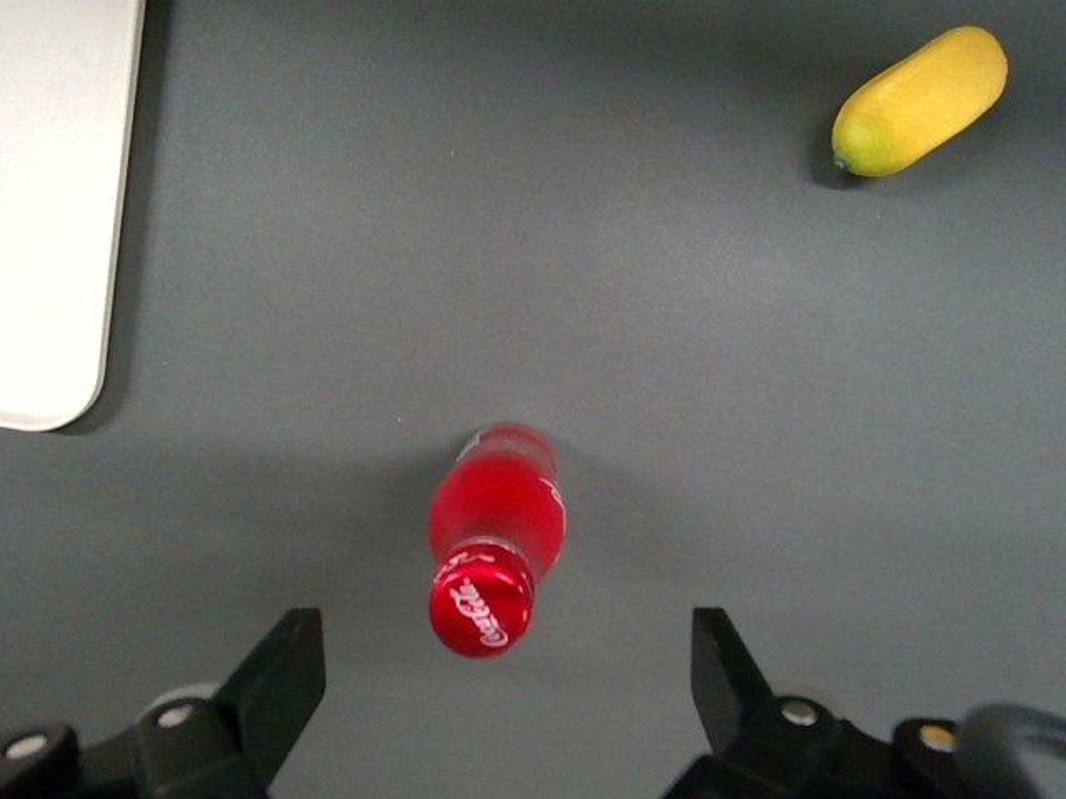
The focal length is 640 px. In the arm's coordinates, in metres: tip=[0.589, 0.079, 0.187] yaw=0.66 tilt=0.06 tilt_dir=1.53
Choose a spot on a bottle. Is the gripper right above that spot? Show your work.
Bottle: at (497, 515)
Going straight down, the gripper lands at: (501, 606)
Gap right in the picture ≈ -0.002 m
Gap up in the picture ≈ 0.013 m
Picture right, in the arm's axes = (cos(yaw), sin(yaw)) = (cos(0.66), sin(0.66)) = (0.790, 0.613)
Picture up, in the arm's axes = (-sin(yaw), cos(yaw)) = (-0.613, 0.790)
Move = gap right × picture right + gap up × picture up = -0.002 × (0.790, 0.613) + 0.013 × (-0.613, 0.790) = (-0.010, 0.009) m
Goal = tip + move = (0.589, 0.079) + (-0.010, 0.009) = (0.579, 0.088) m
Length of the move = √((-0.010)² + 0.009²) = 0.013 m
Lined up (within 0.02 m)? 0.013 < 0.02, so yes
